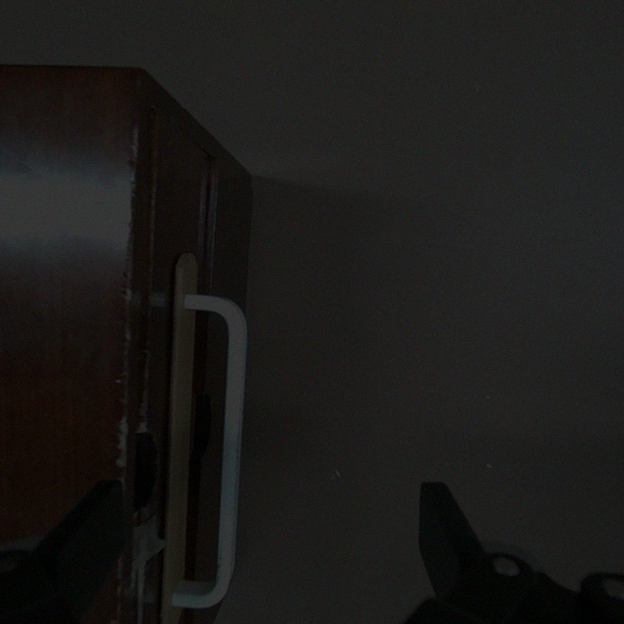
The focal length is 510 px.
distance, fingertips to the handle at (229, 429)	4 in
